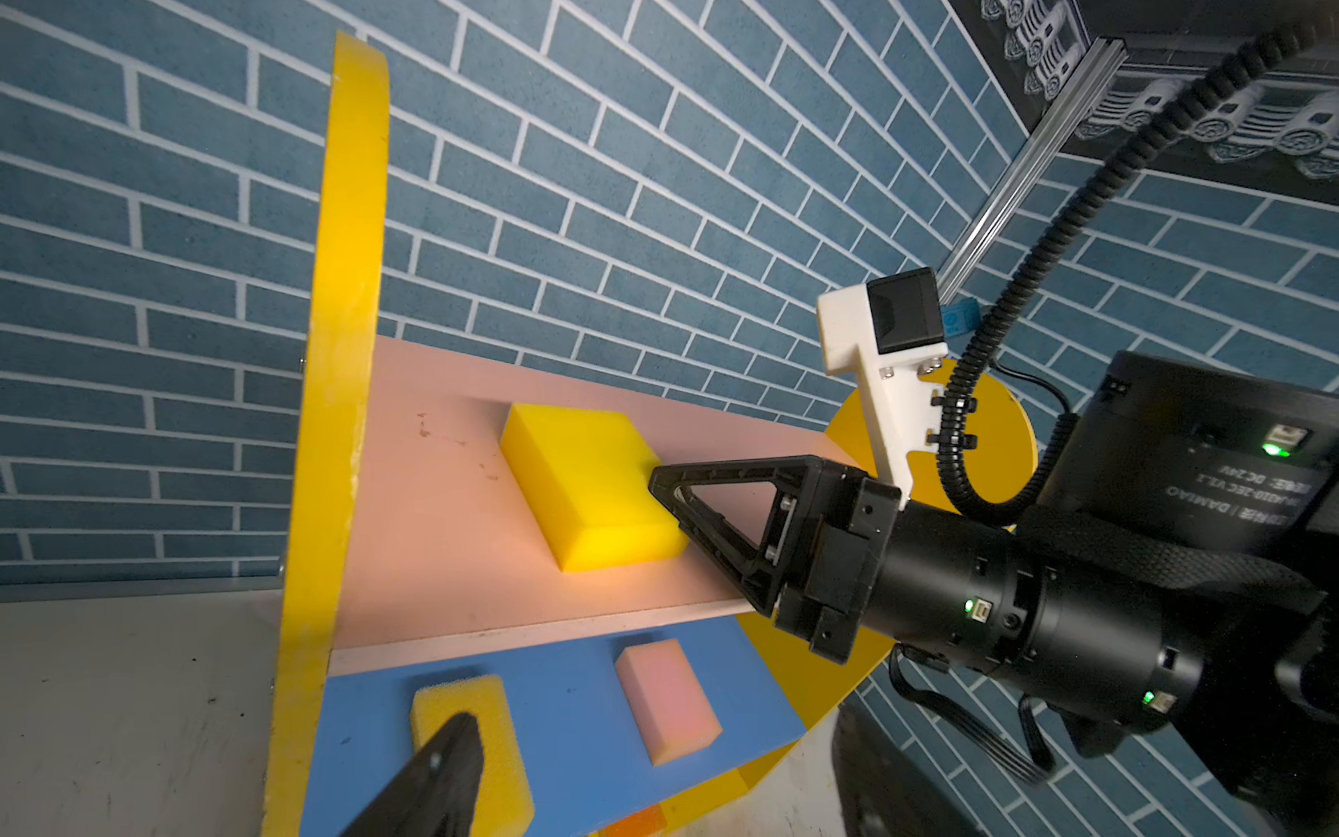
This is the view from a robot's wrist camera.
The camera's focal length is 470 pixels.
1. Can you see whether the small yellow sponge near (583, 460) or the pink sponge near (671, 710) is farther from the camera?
The pink sponge sits farther back.
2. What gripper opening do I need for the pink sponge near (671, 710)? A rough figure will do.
About 0.07 metres.
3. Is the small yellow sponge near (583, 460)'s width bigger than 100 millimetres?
No.
